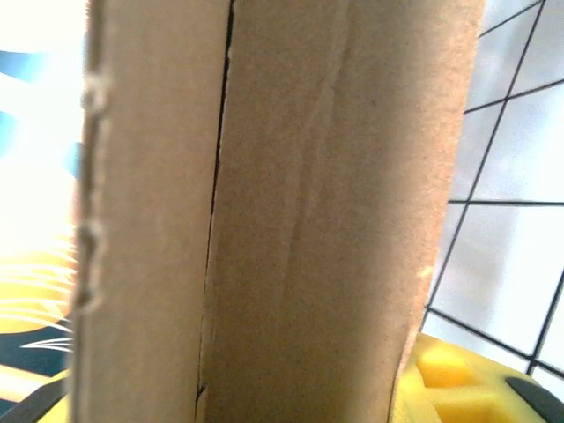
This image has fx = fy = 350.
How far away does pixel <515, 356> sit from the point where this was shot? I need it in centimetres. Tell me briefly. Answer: In camera coordinates, pixel <515, 356> has a depth of 21.5 centimetres.
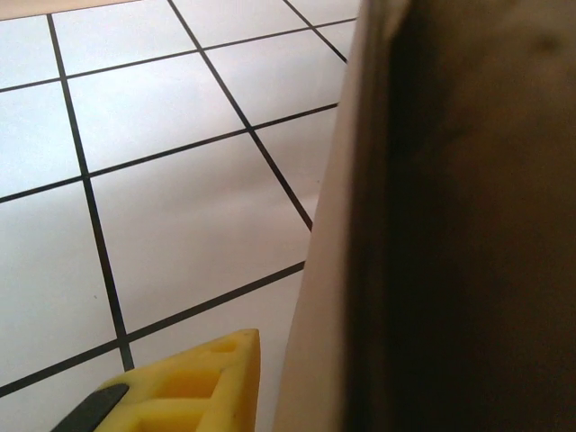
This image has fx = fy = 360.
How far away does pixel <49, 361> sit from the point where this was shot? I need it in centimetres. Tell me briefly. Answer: In camera coordinates, pixel <49, 361> has a depth of 14.2 centimetres.
